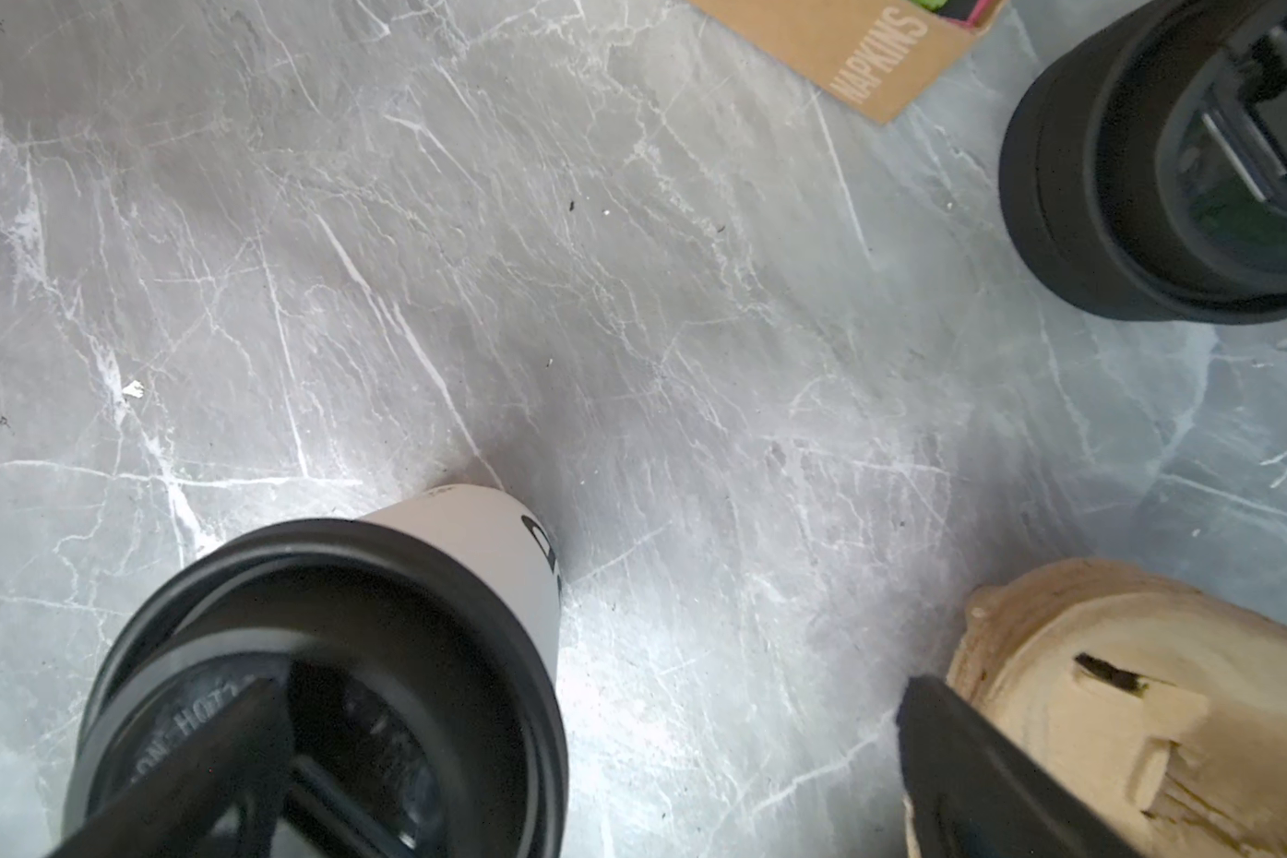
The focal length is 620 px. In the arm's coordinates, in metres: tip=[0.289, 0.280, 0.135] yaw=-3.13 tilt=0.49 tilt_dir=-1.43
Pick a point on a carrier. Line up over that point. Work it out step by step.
Carrier: pixel (1224, 730)
Spot straight below the gripper: (623, 522)
Offset right in the image ≈ 0.172 m
Offset up in the image ≈ -0.044 m
Image right, in the arm's axes = (cos(yaw), sin(yaw)) = (cos(-3.13), sin(-3.13)) = (-1.000, -0.012)
Image up, in the arm's axes = (-sin(yaw), cos(yaw)) = (0.012, -1.000)
Move = offset right × image right + offset up × image up = 0.172 × (-1.000, -0.012) + (-0.044) × (0.012, -1.000) = (-0.173, 0.042) m
New position = tip + move = (0.289, 0.280) + (-0.173, 0.042) = (0.116, 0.322) m
Distance to move = √((-0.173)² + 0.042²) = 0.178 m
Lined up before moving (within 0.02 m)? 0.178 ≥ 0.02, so no
